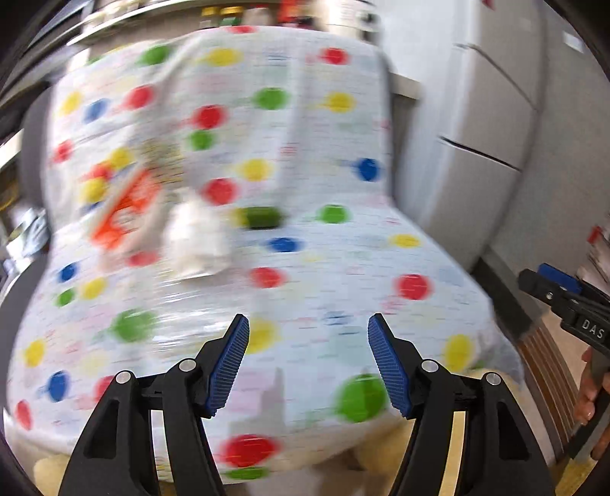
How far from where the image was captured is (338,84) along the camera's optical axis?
1.095 ft

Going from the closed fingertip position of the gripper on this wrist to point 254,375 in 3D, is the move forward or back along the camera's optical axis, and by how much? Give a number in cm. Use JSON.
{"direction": "forward", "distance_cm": 4.5}

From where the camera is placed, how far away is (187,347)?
181mm

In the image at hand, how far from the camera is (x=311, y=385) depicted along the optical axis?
0.579 ft

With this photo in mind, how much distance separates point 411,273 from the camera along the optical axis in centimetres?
29.1

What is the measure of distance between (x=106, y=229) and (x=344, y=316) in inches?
11.78

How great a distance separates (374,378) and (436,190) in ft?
1.679

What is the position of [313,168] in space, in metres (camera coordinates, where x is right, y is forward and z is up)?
(0.010, 0.380, 0.157)

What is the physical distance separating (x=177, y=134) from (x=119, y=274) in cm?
22.8

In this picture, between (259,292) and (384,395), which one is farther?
(259,292)

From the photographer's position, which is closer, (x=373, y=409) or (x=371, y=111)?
(x=373, y=409)

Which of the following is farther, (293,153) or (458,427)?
(293,153)

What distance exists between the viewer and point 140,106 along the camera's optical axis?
23.3cm

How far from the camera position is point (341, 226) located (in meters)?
0.374

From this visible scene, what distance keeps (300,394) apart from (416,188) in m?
0.606

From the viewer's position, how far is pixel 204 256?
0.231 metres

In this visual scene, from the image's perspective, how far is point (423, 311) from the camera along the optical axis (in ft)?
0.797

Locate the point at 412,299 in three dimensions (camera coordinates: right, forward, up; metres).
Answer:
(0.125, 0.256, -0.047)

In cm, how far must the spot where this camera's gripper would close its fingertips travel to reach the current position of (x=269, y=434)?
10.4

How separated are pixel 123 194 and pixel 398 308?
34.8 centimetres

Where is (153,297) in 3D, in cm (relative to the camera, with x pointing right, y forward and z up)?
(-16.8, 21.4, -4.1)

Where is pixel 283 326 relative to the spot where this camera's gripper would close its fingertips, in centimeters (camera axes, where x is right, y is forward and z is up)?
(-2.2, 8.7, -2.8)

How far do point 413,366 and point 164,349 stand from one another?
20.2cm

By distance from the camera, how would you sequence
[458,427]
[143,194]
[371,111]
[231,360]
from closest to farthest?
[231,360]
[458,427]
[143,194]
[371,111]

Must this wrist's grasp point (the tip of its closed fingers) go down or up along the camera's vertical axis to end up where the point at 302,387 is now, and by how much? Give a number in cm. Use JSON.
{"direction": "down", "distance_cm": 7.1}

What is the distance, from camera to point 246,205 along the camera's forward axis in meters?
0.367

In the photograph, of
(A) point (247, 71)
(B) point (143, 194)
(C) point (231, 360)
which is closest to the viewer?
(C) point (231, 360)
